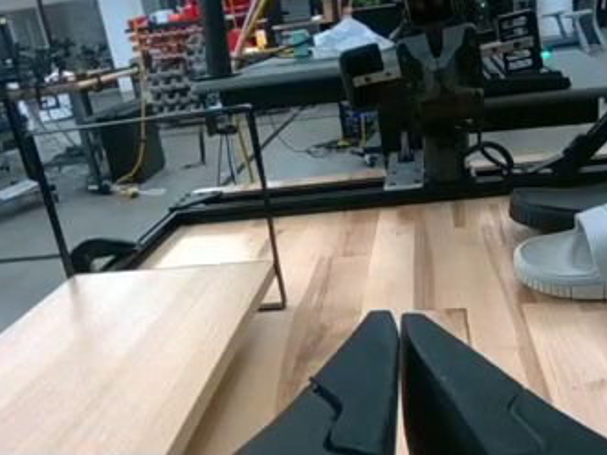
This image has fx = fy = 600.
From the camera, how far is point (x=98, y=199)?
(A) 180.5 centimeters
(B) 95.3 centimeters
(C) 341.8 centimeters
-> (C) 341.8 centimeters
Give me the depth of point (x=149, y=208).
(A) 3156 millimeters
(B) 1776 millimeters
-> (A) 3156 millimeters
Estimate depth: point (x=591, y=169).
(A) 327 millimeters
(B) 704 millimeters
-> (B) 704 millimeters
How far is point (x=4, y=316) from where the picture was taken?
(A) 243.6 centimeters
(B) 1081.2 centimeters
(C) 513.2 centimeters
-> (A) 243.6 centimeters
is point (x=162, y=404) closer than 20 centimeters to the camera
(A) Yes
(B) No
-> (B) No
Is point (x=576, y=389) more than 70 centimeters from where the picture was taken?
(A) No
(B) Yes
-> (A) No
